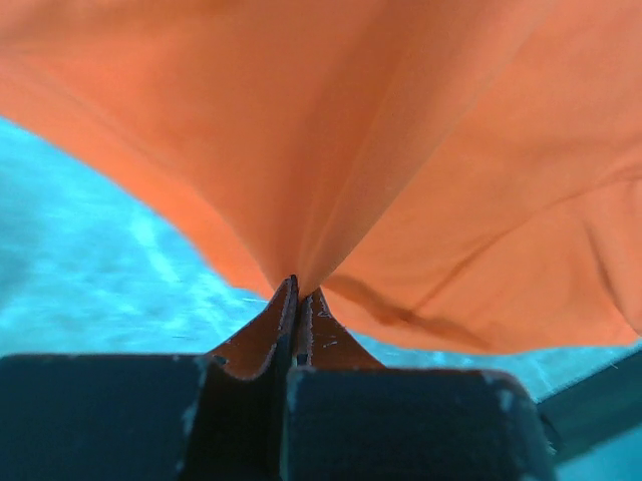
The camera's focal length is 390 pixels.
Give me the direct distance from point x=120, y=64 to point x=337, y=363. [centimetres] 16.1
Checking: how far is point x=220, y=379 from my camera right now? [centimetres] 4.0
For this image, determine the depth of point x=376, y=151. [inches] 7.9
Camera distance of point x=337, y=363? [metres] 0.076
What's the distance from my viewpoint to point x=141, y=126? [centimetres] 18.1
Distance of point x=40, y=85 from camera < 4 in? no
